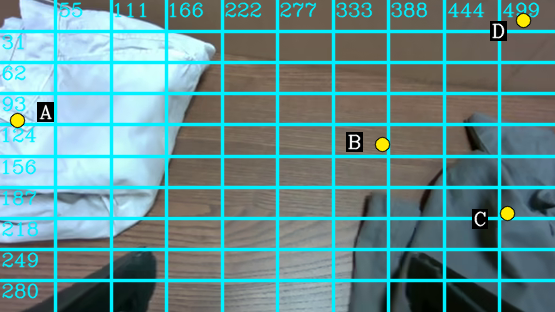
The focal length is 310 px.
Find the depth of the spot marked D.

Its depth is about 0.411 meters.

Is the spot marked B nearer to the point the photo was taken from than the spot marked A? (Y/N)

N

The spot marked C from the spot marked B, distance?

roughly 0.162 meters

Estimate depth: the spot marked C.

The spot marked C sits about 0.321 meters away.

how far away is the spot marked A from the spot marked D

Close to 0.630 meters.

